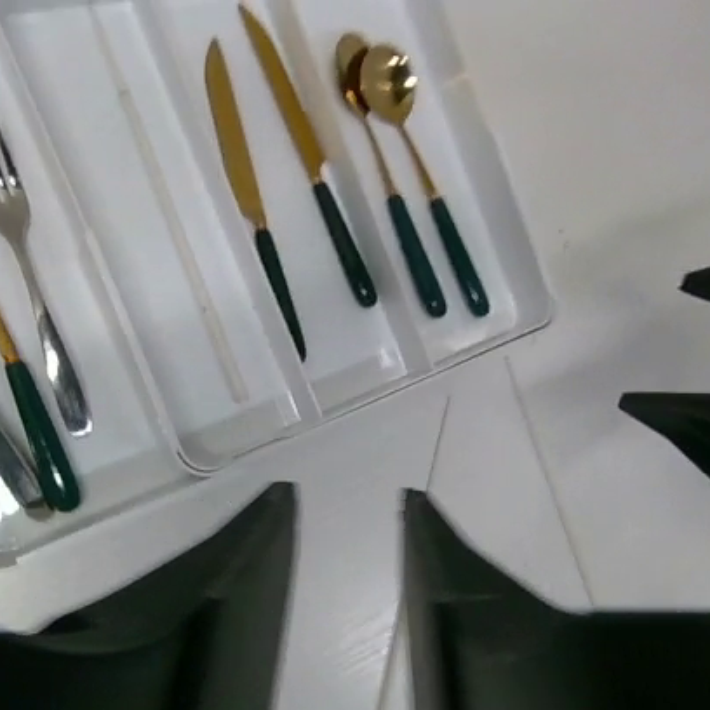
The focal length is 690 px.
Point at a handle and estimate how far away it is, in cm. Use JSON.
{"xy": [354, 265], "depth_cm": 42.1}
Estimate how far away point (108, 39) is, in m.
0.373
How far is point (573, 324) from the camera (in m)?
0.512
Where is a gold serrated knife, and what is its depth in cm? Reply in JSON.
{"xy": [221, 96], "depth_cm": 39.8}
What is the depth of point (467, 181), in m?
0.473
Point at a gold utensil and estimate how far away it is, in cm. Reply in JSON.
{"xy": [388, 82], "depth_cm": 43.1}
